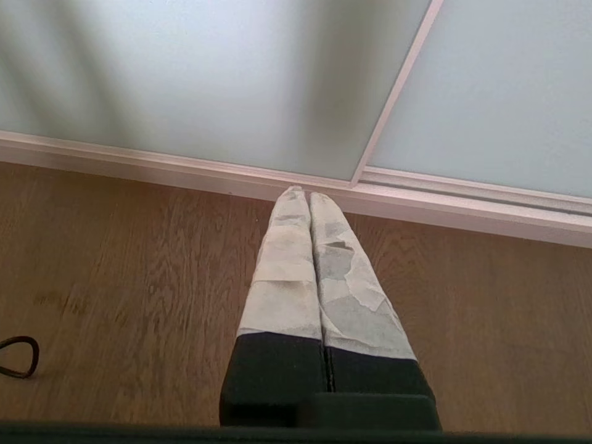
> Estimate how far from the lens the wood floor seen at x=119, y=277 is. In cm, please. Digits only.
68.5
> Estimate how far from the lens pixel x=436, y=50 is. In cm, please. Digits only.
47.1
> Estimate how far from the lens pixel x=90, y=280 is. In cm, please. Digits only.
67.6
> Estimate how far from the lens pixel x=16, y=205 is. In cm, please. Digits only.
71.4
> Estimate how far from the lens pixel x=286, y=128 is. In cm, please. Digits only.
61.4
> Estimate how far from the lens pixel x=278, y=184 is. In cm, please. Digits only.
73.7
